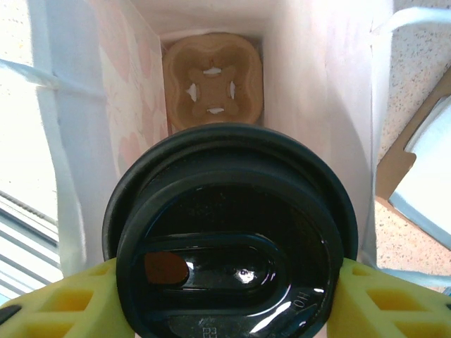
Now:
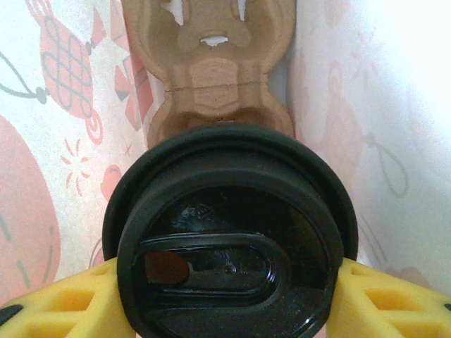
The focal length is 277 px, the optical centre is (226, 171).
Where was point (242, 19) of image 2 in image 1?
[233, 98]
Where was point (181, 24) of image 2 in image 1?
[195, 100]
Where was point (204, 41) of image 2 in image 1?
[209, 110]
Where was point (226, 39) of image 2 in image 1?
[223, 110]
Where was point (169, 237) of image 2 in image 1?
moved
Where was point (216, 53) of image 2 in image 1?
[216, 118]
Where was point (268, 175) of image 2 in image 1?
moved
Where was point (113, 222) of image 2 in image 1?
on the gripper
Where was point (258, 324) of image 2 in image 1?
moved
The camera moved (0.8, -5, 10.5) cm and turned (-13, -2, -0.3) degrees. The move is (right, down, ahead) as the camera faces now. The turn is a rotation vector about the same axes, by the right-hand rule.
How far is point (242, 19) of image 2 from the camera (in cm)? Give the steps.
Same point in image 1: (233, 98)
Lens distortion: small
Corrected for the turn = (233, 98) rotated by (13, 2, 0.3) degrees = (244, 25)
Disparity in y = 25 - 19 = 6 px, too small to triangulate
Depth by eye ≈ 20.9 cm
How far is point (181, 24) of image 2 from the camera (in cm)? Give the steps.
Same point in image 1: (195, 100)
Lens distortion: small
Corrected for the turn = (195, 100) rotated by (13, 2, 0.3) degrees = (203, 28)
Disparity in x = 203 - 181 = 22 px
Pixels from centre = 203 - 226 = -23 px
Depth = (focal length * move right - pixels from centre * move ahead) / disparity = (277 * 0.8 - (-23) * 10.5) / 22 = (221.6 - (-241.5)) / 22 = 463.1 / 22 = 21.1 cm
